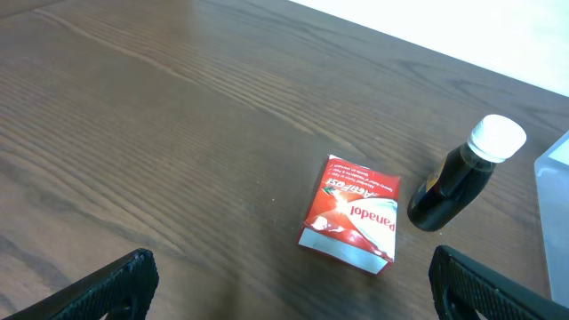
Seen from the wrist camera, is moving the red packet toward the white cap seen at (496, 139) a move to the right or to the left?

right

Image-space vertical direction needed to move the white cap seen at (496, 139) onto the red packet: up or down?

down

